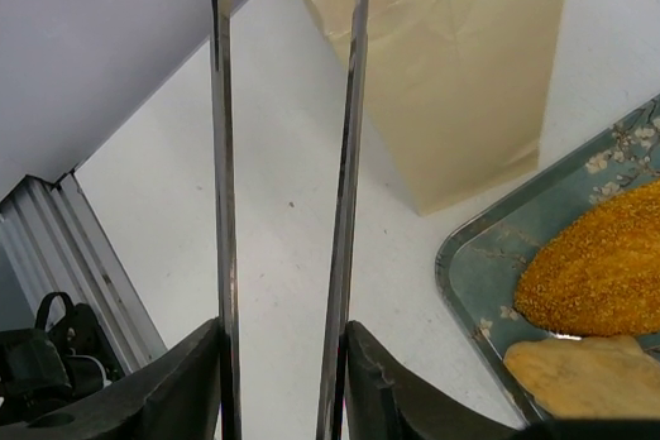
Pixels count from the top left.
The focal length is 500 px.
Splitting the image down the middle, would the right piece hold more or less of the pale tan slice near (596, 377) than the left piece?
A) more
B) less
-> A
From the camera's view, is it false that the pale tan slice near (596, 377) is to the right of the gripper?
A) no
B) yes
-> A
